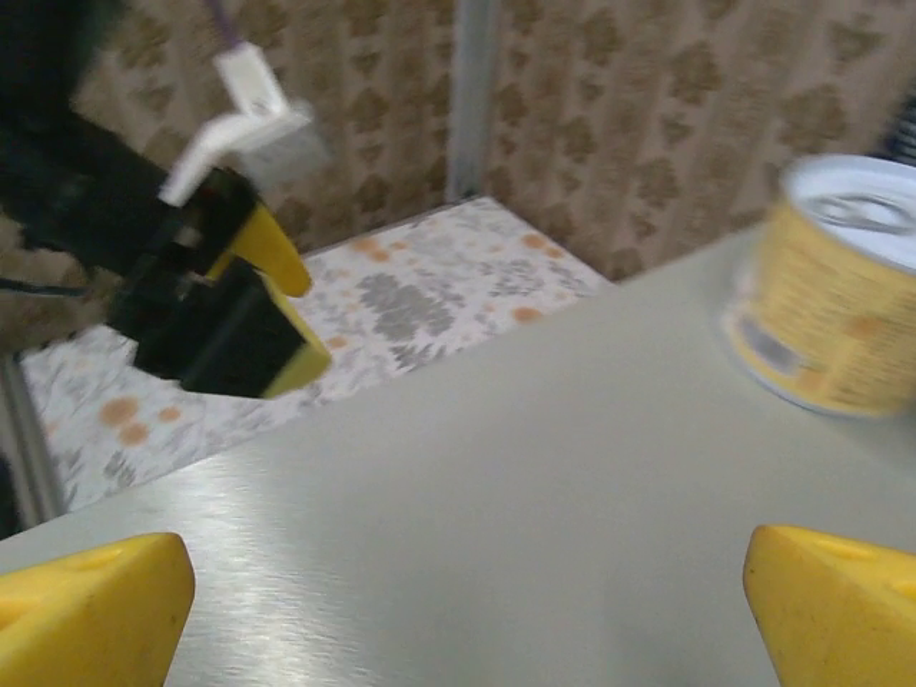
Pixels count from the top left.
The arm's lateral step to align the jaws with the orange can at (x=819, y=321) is 11.5 centimetres right.
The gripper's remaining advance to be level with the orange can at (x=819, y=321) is 9.5 centimetres.
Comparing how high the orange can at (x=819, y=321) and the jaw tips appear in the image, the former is higher.
